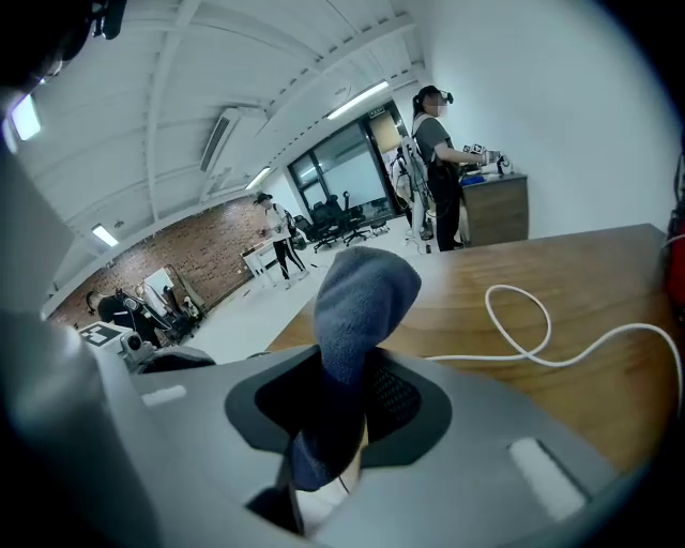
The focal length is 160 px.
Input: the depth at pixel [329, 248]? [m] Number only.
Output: 3.701
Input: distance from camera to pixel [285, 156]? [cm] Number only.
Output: 386.3
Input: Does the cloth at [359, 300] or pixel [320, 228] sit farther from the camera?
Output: pixel [320, 228]
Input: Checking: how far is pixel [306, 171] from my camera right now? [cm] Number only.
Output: 421.3
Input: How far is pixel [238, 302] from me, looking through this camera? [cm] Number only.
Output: 306.2
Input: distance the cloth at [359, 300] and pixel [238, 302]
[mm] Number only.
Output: 3797
